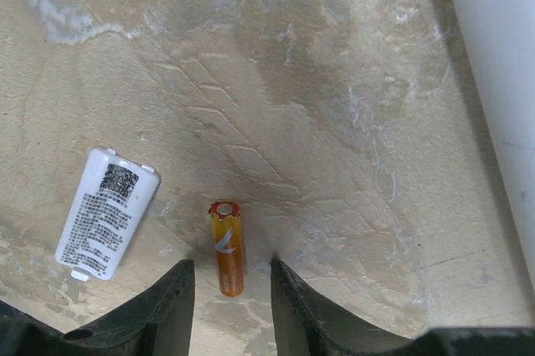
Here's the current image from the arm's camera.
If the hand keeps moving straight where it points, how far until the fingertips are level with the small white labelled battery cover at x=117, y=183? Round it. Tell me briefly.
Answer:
1cm ahead.
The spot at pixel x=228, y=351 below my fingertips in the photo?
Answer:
Yes.
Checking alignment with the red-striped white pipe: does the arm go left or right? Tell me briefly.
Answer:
Right.
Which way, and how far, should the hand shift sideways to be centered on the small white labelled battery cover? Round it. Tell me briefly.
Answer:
That's 4cm left.
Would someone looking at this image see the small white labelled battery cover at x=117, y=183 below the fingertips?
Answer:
No.
